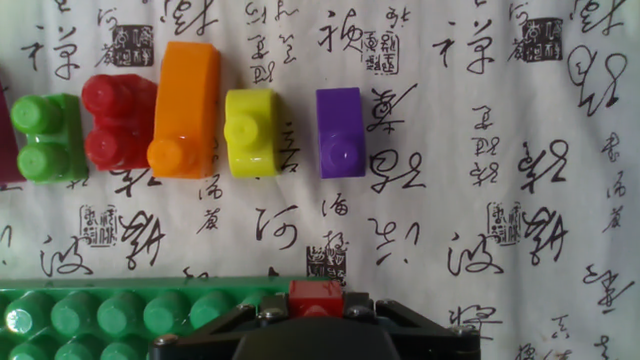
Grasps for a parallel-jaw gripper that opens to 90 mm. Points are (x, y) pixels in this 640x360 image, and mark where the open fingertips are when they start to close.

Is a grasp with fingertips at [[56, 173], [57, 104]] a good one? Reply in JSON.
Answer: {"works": false, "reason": "too_narrow"}

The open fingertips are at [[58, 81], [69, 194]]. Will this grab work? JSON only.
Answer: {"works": true}

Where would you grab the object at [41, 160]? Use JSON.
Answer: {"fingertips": [[23, 142], [90, 135]]}

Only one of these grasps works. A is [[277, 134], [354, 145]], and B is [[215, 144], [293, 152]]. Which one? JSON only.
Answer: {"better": "B", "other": "finger_hits_object"}

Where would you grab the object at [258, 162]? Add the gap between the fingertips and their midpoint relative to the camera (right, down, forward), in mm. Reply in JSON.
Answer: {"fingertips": [[217, 134], [290, 131]], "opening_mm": 50, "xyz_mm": [-47, -29, 308]}

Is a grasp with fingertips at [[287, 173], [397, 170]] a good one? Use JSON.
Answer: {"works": true}

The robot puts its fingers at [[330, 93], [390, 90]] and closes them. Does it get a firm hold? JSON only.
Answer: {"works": false, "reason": "finger_hits_object"}

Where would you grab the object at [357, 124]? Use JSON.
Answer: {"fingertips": [[301, 133], [378, 131]]}

